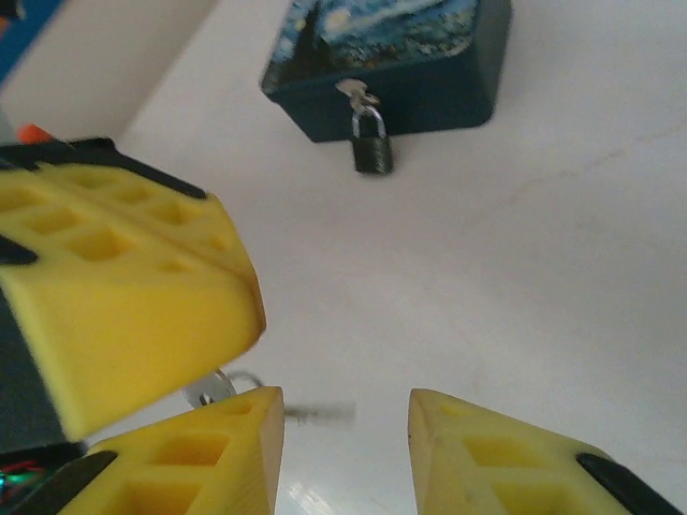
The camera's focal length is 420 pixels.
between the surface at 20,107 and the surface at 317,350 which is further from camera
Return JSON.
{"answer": "surface at 20,107"}

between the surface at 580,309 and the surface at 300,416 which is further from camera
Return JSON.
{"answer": "surface at 300,416"}

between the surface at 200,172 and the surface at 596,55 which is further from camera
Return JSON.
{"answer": "surface at 200,172"}

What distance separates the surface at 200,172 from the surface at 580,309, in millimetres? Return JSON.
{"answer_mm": 397}

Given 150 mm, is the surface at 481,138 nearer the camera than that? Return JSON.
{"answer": false}

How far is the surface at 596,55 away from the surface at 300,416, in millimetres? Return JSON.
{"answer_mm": 323}

